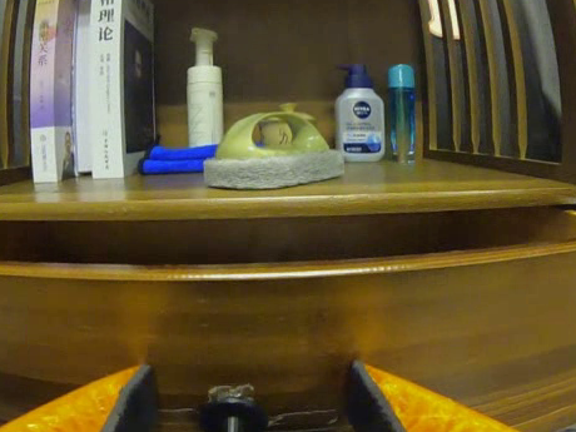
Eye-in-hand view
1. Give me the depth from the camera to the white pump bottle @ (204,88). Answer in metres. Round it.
0.46m
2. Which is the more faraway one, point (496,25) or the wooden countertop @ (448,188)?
point (496,25)
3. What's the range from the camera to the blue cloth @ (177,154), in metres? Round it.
0.42m
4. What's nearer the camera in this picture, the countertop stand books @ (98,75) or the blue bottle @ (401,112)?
the countertop stand books
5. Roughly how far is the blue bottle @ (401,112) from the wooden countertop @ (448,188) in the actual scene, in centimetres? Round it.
26cm
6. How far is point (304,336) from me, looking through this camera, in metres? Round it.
0.14m
